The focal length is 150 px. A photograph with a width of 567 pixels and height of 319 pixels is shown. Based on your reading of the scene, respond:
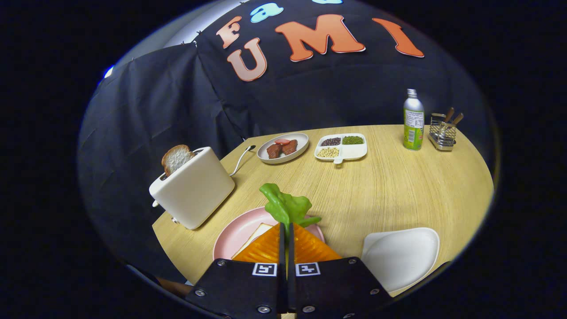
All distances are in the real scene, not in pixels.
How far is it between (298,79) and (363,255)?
0.79m

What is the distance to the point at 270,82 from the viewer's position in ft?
2.26

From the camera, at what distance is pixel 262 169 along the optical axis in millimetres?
484

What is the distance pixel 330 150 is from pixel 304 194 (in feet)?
0.60

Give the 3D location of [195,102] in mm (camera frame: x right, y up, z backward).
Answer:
(-703, 545, -843)

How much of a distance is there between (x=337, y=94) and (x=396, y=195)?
563mm

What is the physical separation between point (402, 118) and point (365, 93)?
215mm

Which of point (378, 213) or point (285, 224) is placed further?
point (378, 213)

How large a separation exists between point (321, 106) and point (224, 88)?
74.1cm

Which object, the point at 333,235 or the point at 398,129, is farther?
the point at 398,129

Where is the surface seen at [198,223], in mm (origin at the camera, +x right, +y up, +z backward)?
(-237, -177, -301)

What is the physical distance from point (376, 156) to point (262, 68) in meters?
0.77

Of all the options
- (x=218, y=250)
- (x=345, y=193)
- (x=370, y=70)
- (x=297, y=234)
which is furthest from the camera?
(x=370, y=70)

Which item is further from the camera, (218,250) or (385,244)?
(218,250)

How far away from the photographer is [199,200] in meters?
0.31

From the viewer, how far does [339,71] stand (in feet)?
1.58

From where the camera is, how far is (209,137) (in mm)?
974

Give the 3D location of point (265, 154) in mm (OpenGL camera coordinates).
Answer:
(-88, 46, -561)

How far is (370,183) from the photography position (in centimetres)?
27.7

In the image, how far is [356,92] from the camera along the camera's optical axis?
1.697ft

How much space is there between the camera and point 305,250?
8.9cm

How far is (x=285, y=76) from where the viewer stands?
0.62 metres

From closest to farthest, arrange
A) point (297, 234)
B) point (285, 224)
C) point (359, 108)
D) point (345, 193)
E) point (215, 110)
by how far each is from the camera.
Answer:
point (297, 234) < point (285, 224) < point (345, 193) < point (359, 108) < point (215, 110)
